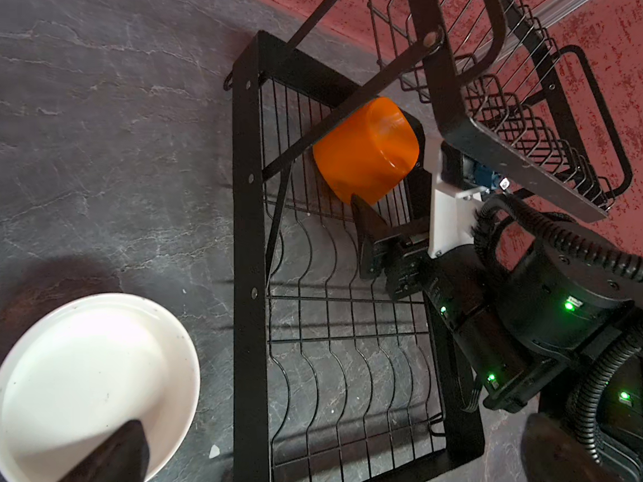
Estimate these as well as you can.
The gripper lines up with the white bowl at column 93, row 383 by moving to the left.
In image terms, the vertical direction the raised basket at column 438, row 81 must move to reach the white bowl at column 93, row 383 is down.
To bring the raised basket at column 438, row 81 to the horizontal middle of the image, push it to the left.
